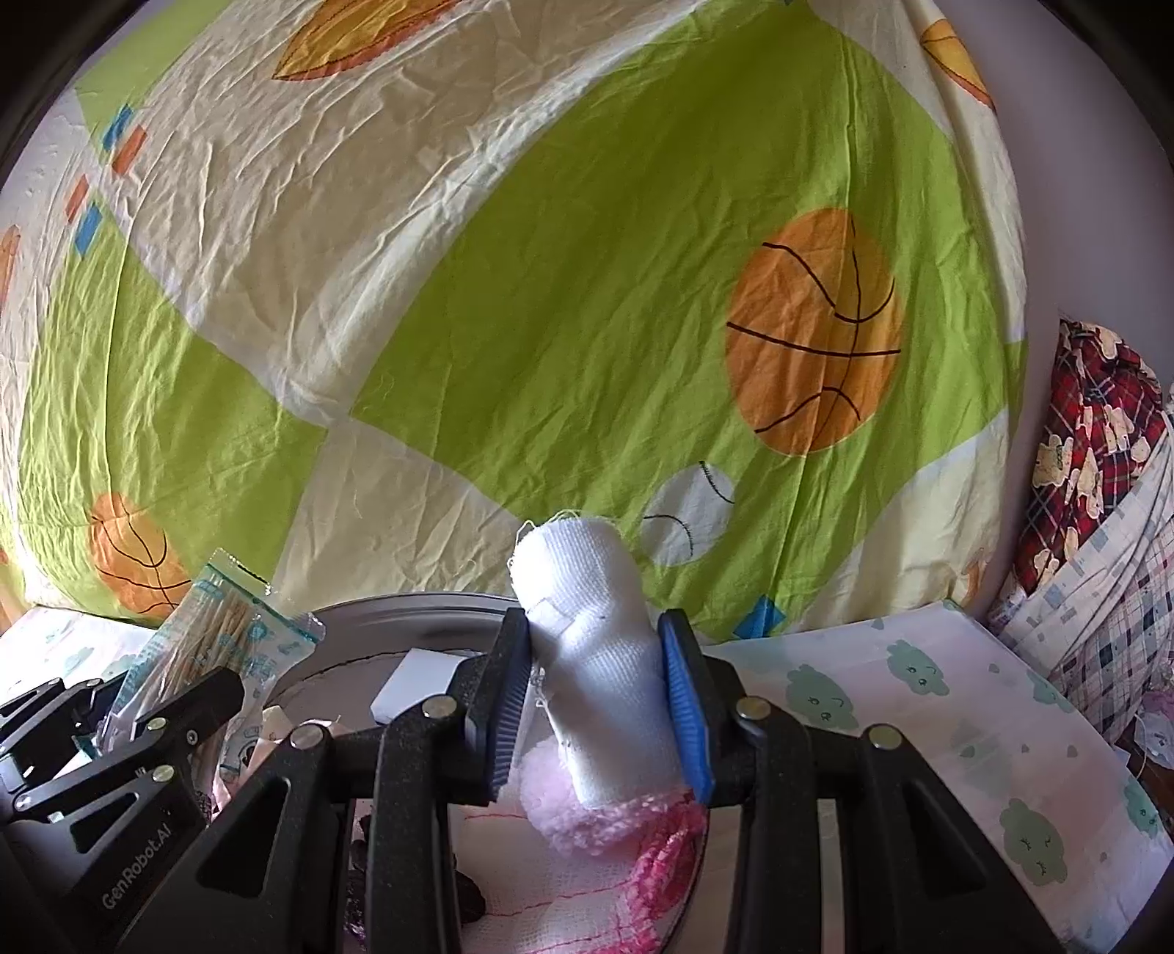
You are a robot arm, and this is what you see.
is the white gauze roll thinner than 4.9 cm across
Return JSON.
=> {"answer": true}
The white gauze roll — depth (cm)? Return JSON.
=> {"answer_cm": 11.9}
